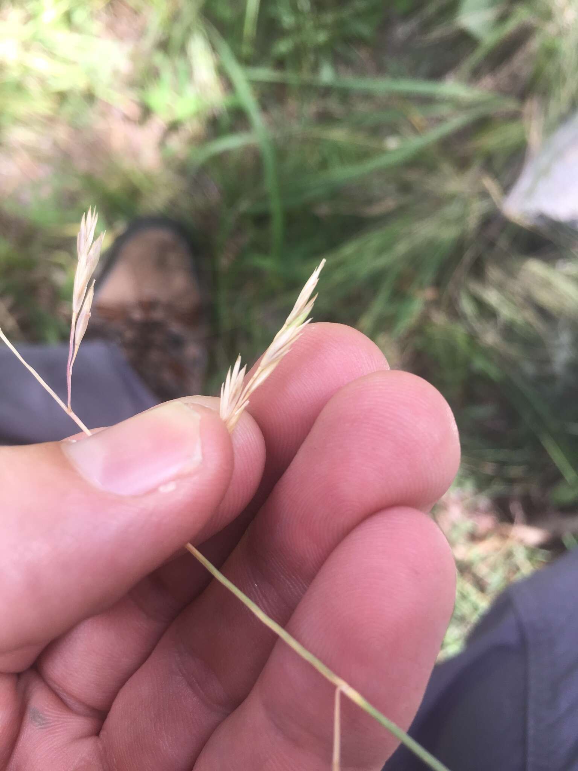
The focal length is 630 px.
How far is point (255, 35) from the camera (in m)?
0.58
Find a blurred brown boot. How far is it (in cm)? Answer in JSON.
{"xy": [153, 308], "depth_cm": 62.4}
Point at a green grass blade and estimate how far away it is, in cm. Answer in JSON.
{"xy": [377, 86], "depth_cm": 50.1}
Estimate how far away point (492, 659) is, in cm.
36.7
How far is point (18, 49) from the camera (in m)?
0.60
